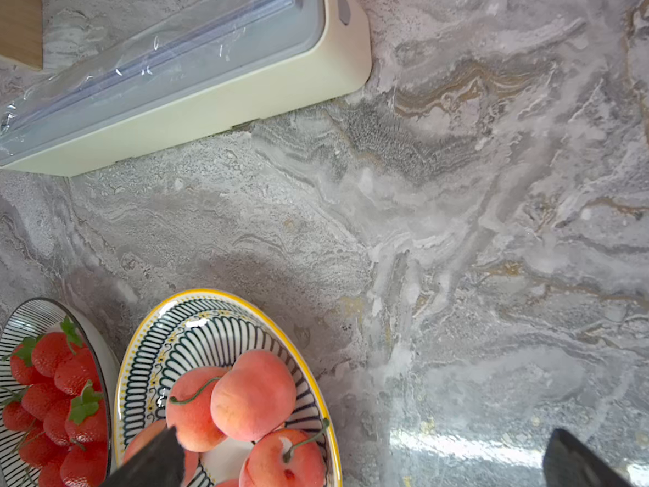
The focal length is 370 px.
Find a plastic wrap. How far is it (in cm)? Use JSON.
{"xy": [256, 22], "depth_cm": 19.8}
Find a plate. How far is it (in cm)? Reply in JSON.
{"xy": [198, 331], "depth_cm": 28.8}
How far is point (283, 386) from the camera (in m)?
0.228
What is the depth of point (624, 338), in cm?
17.9
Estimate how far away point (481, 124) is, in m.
0.208
